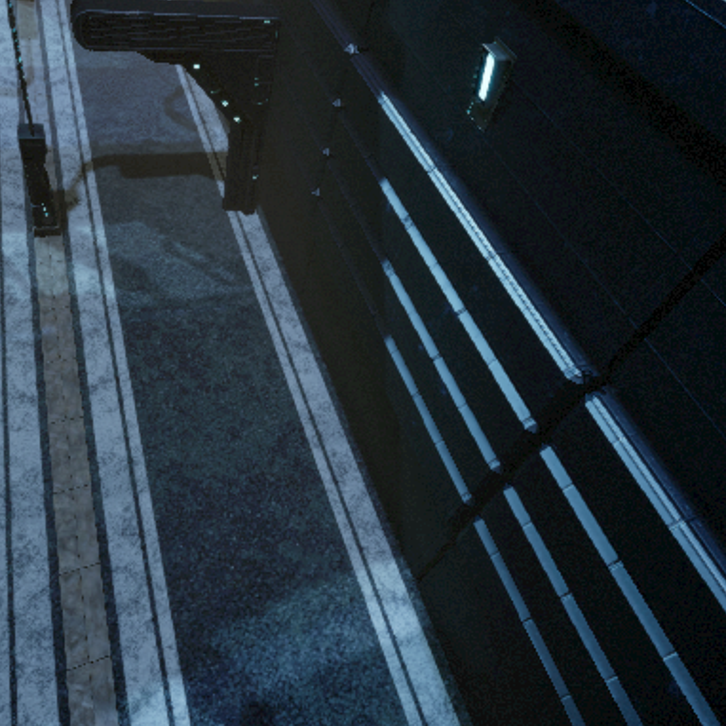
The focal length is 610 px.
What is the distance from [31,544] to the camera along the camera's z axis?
9434mm

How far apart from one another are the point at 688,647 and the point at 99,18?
11.4 meters

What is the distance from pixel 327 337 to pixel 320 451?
2192mm

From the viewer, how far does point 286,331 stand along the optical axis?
501 inches

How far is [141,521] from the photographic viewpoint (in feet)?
32.7

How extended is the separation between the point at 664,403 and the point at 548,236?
6.10 ft

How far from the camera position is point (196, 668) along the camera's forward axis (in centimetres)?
912

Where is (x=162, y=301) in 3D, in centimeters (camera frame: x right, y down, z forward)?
(-414, -135, 1242)

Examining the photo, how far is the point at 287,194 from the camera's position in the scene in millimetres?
12692

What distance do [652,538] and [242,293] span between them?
31.6 ft

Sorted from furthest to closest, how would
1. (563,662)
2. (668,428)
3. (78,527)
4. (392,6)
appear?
1. (78,527)
2. (392,6)
3. (563,662)
4. (668,428)

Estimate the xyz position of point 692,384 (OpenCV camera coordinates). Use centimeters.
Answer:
(257, 13, 485)

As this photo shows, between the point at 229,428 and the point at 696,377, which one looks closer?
the point at 696,377

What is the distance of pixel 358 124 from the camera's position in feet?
28.3

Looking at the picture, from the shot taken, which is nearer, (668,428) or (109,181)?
(668,428)

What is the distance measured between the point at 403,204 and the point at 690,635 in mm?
5573

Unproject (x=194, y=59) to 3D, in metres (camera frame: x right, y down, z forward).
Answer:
(-3.21, -5.80, 10.81)

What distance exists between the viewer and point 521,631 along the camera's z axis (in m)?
7.45

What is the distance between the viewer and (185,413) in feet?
36.6

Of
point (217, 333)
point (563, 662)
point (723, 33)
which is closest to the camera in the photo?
point (723, 33)

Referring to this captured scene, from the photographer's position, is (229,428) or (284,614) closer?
(284,614)

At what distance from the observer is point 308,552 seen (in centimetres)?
1035

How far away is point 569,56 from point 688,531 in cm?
410
